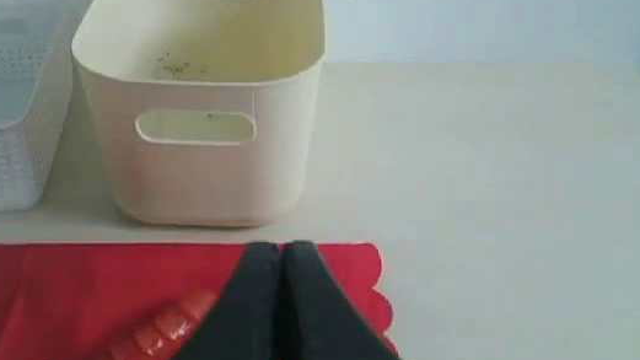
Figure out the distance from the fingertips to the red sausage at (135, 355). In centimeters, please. 27.5 cm
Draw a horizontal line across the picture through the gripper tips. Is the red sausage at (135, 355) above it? no
